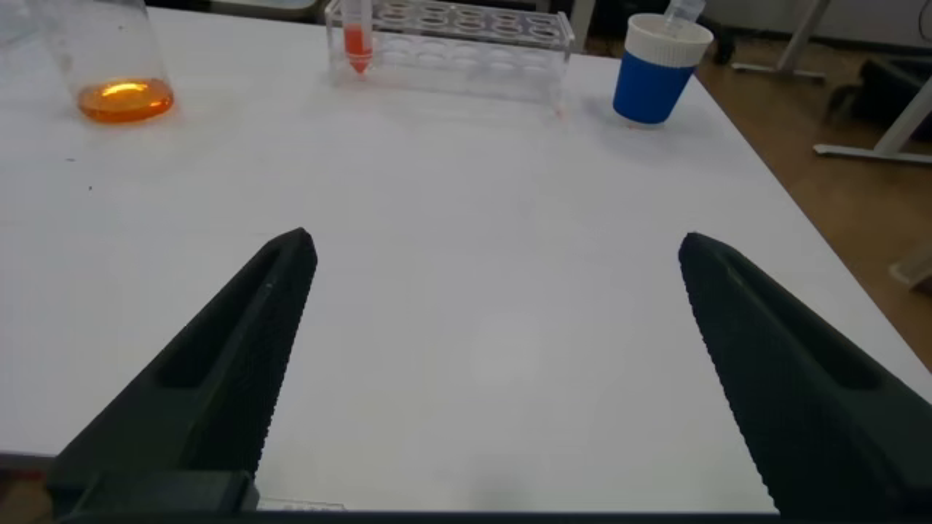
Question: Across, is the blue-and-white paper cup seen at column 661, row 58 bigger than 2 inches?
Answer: yes

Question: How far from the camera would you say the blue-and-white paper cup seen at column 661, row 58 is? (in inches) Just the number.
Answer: 17.0

